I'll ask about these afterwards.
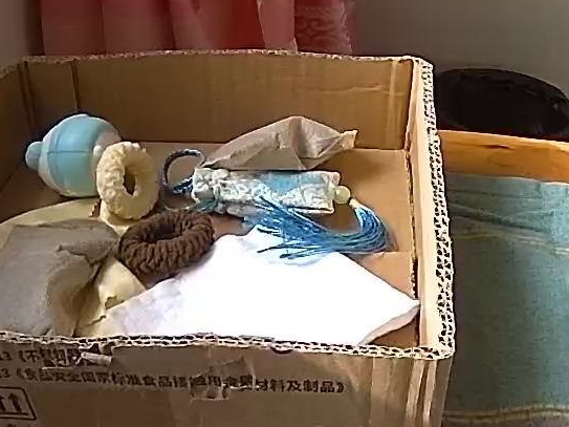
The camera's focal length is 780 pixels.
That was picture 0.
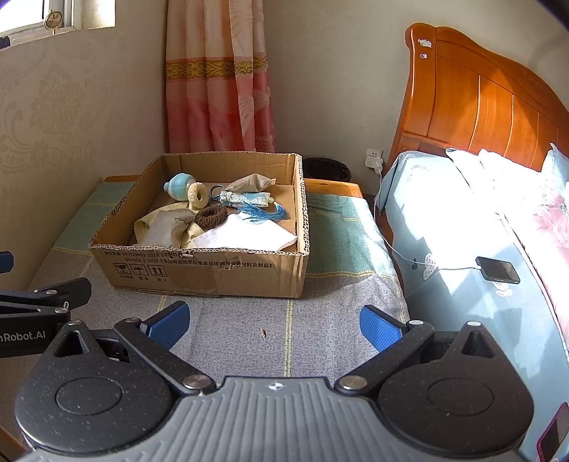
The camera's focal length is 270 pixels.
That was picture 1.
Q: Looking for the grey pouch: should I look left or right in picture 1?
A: left
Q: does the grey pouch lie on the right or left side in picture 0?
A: left
